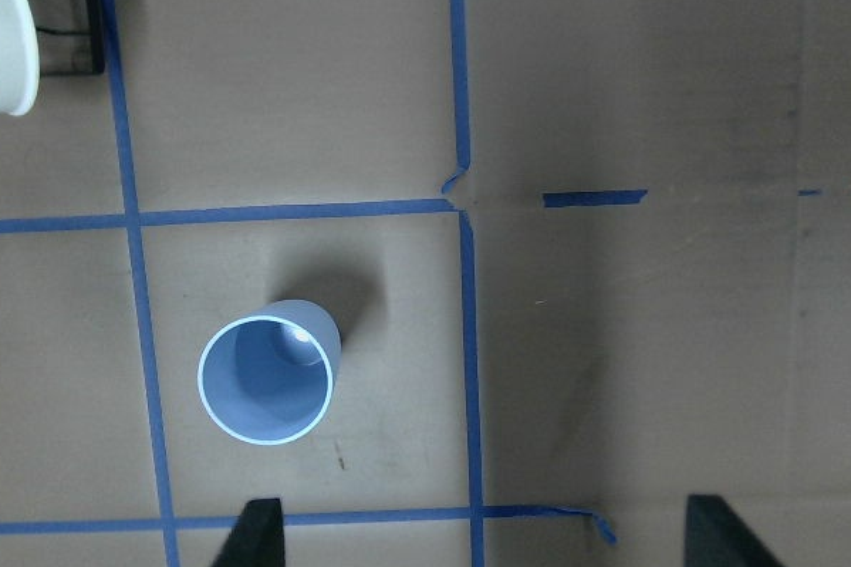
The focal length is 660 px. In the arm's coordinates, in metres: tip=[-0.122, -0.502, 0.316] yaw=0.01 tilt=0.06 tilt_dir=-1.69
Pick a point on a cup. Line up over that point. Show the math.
Cup: pixel (267, 371)
Where the gripper would land: (457, 271)
Offset right in the image ≈ -0.137 m
Offset up in the image ≈ -0.068 m
Image right, in the arm's axes = (cos(yaw), sin(yaw)) = (cos(0.01), sin(0.01)) = (1.000, 0.010)
Image up, in the arm's axes = (-sin(yaw), cos(yaw)) = (-0.010, 1.000)
Move = offset right * image right + offset up * image up = -0.137 * (1.000, 0.010) + (-0.068) * (-0.010, 1.000) = (-0.136, -0.069) m
Goal = tip + move = (-0.122, -0.502) + (-0.136, -0.069) = (-0.258, -0.571) m
Length of the move = sqrt((-0.136)^2 + (-0.069)^2) = 0.153 m
Lined up to begin with (within 0.02 m)? 0.153 >= 0.02, so no
